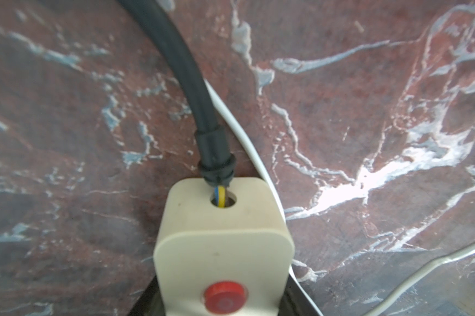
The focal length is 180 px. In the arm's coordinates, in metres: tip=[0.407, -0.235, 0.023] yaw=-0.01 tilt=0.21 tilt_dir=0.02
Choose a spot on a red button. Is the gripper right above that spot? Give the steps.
Red button: at (224, 296)
Spot straight below the gripper: (221, 267)
Gap right in the image ≈ -0.003 m
Gap up in the image ≈ 0.018 m, after correcting for the viewing angle (in raw pixels, the point is below the landing spot)
Image right, in the arm's axes = (cos(yaw), sin(yaw)) = (cos(-0.01), sin(-0.01)) = (1.000, -0.010)
Image up, in the arm's axes = (-sin(yaw), cos(yaw)) = (0.010, 1.000)
Move = gap right · image right + gap up · image up = -0.003 · (1.000, -0.010) + 0.018 · (0.010, 1.000) = (-0.003, 0.018) m
Goal = tip + move = (0.407, -0.235) + (-0.003, 0.018) = (0.404, -0.217) m
Length of the move = √((-0.003)² + 0.018²) = 0.018 m
Lined up (within 0.02 m)? 0.018 < 0.02, so yes
